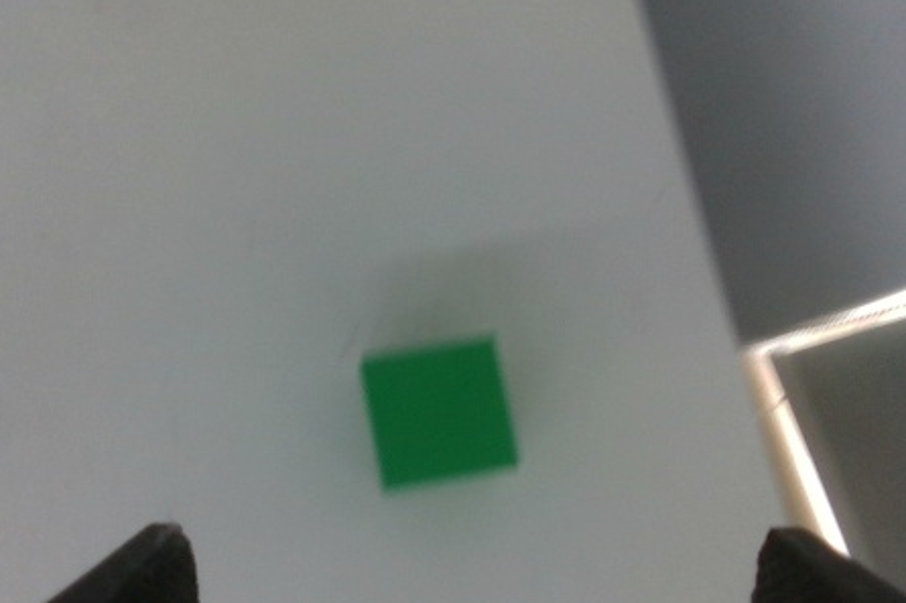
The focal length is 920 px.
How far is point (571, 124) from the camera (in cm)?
39.1
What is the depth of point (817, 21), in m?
0.53
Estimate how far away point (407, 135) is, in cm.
38.6
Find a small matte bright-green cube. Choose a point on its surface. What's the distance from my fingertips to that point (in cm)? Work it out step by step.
Where the fingertips would meet: pixel (467, 597), depth ~ 11.9 cm
Small matte bright-green cube: pixel (435, 394), depth ~ 31.9 cm
Ahead = object depth - fingertip depth = 31.9 - 11.9 = 20.0 cm
Right of the fingertips ~ 0.1 cm
Down from the fingertips ~ -1.6 cm
Distance = sqrt(ahead**2 + right**2 + down**2) = sqrt(20.0**2 + 0.1**2 + (-1.6)**2) = 20.1 cm
